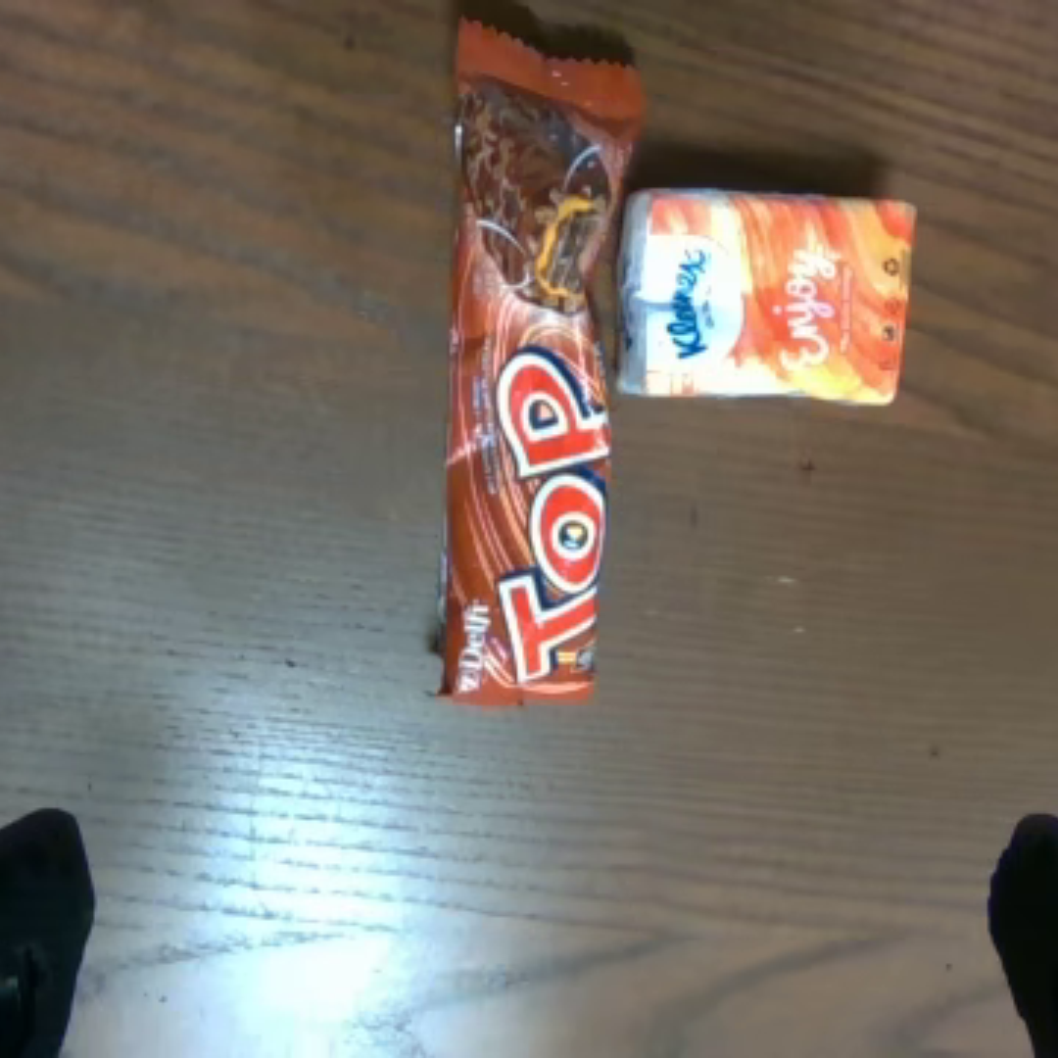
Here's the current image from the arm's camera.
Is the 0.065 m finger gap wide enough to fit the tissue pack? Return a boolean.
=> True
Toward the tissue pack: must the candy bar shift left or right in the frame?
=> Right
